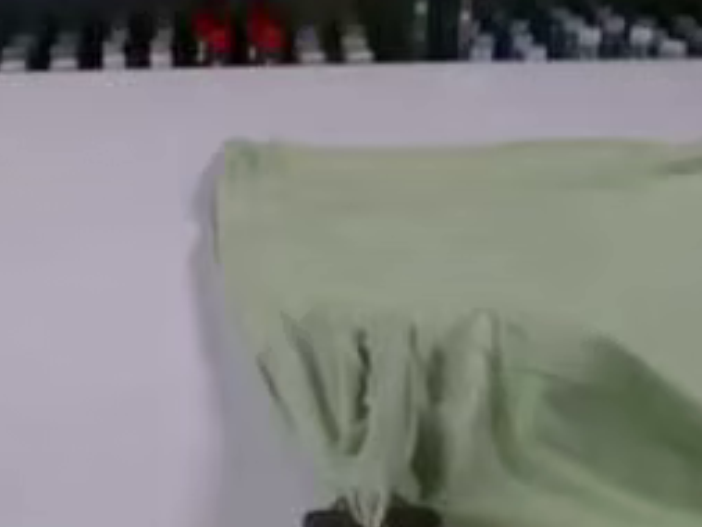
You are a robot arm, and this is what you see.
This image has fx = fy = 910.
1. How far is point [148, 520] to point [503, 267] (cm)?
Roughly 20.4 cm in a straight line.
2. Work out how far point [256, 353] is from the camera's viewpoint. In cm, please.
About 35.3 cm from the camera.
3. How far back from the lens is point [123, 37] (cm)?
It's roughly 140.5 cm from the lens.
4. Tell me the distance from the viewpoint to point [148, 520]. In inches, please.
Depth: 11.2 in.
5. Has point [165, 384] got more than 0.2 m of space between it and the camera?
yes
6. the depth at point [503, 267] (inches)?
Looks like 16.4 in.
